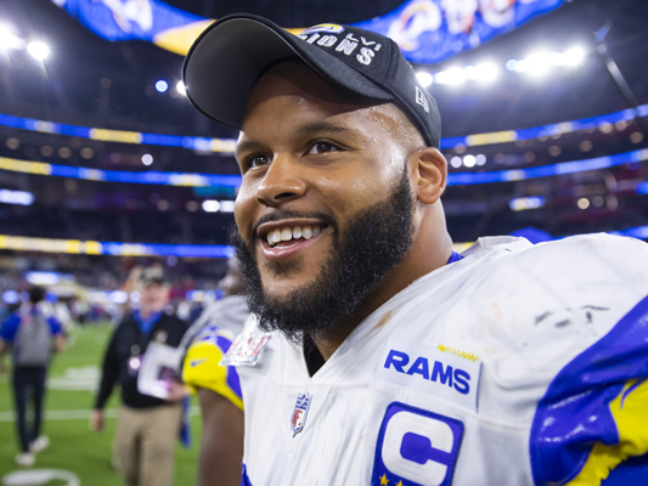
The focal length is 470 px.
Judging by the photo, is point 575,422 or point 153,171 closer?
point 575,422

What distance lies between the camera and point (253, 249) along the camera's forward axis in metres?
1.20

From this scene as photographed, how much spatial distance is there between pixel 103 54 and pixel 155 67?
109 inches

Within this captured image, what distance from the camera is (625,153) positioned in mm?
35570

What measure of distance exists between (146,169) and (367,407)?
47.7m

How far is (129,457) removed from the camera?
173 inches

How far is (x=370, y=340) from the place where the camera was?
1003mm

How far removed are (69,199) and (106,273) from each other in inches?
302

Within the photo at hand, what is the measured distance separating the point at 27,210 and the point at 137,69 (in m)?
21.3

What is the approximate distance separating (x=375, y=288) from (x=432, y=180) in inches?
12.2

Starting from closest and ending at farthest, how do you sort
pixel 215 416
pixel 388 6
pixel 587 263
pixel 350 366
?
1. pixel 587 263
2. pixel 350 366
3. pixel 215 416
4. pixel 388 6

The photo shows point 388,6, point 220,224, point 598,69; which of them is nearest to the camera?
point 388,6

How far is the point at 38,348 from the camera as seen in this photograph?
6.35 m

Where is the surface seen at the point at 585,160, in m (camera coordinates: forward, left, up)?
(37.83, -21.81, 6.84)

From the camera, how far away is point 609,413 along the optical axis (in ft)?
1.94

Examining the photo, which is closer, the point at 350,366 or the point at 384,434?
the point at 384,434

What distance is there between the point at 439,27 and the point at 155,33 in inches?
344

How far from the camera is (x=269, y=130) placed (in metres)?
1.14

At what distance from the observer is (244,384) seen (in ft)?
4.53

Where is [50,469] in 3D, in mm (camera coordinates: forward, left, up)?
(5604, 3128, -2605)

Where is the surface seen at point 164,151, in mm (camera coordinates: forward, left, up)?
(44574, 14686, 8508)

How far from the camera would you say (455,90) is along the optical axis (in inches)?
1168

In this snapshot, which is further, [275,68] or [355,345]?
[275,68]
